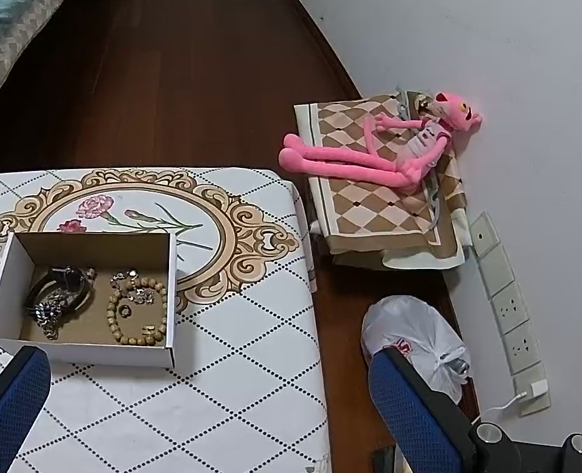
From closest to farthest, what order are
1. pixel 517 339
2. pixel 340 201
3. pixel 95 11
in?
1. pixel 517 339
2. pixel 340 201
3. pixel 95 11

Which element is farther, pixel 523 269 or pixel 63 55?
pixel 63 55

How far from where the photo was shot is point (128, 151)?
113.4 cm

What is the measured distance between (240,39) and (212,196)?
149.9cm

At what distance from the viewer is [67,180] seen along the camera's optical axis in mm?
469

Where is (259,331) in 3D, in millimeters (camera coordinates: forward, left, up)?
(412, 33, -104)

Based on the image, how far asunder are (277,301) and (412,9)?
100.7 centimetres

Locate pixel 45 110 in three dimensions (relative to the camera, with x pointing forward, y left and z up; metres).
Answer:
(1.175, 0.900, 0.490)

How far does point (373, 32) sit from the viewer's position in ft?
4.054

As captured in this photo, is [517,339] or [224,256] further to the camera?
[517,339]

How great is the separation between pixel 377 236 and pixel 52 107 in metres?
1.236

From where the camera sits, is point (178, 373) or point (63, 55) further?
point (63, 55)

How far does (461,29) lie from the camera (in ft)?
2.600

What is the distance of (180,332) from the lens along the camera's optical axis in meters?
0.390

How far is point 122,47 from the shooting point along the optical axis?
150.3 centimetres

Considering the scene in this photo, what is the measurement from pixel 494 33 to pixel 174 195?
77.1 cm

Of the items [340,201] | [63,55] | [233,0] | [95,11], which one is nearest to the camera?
[340,201]

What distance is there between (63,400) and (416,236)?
754 mm

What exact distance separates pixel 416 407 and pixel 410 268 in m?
0.784

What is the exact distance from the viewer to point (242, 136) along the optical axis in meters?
1.272

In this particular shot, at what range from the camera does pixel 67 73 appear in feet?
4.343

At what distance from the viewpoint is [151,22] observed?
66.16 inches

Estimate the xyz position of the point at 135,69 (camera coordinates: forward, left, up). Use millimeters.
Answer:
(1404, 622, 707)
